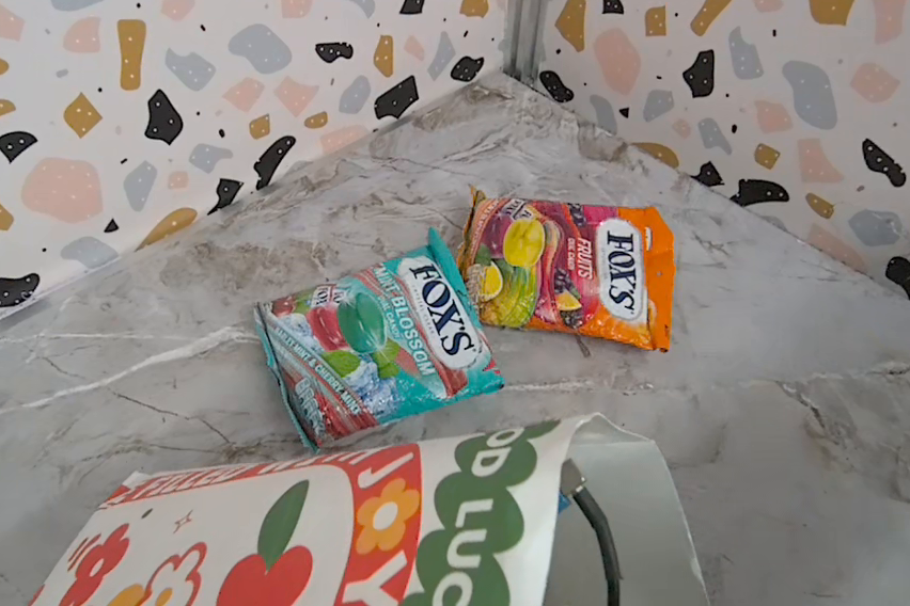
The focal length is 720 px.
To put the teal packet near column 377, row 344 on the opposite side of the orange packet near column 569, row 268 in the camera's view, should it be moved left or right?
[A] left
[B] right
B
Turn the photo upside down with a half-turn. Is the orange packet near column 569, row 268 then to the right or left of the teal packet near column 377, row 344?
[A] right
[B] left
B
